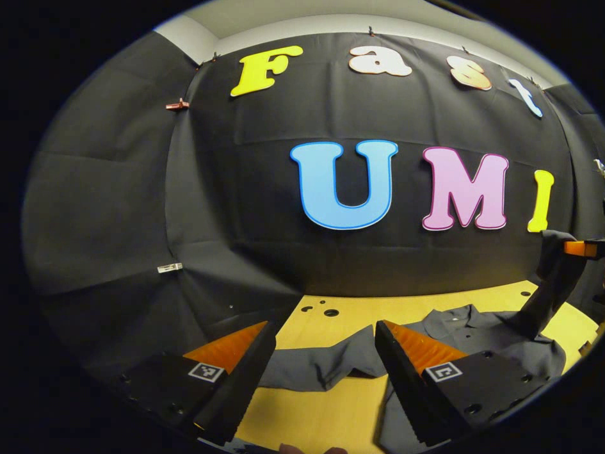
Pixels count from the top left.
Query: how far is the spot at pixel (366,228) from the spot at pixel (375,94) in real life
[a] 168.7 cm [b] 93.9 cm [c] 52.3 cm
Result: [c] 52.3 cm
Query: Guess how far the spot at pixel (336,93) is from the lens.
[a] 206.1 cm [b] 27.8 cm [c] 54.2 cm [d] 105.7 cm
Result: [c] 54.2 cm
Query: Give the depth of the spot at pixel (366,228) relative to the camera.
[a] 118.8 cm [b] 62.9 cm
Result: [b] 62.9 cm
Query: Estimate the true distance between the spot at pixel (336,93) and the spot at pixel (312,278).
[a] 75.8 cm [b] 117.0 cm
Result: [a] 75.8 cm
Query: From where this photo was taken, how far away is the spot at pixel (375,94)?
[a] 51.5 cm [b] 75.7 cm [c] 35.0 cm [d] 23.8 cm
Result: [a] 51.5 cm
